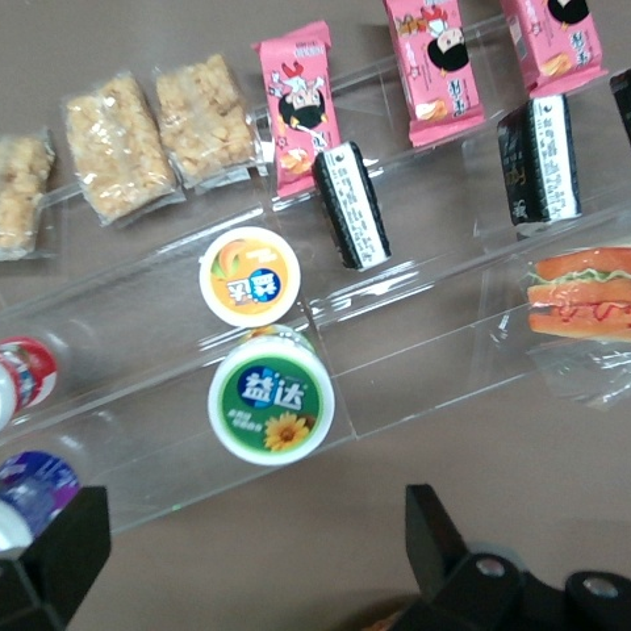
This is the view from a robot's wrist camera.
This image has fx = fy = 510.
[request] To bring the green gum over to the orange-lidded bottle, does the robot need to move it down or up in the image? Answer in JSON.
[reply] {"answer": "up"}
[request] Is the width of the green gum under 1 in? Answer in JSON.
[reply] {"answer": false}
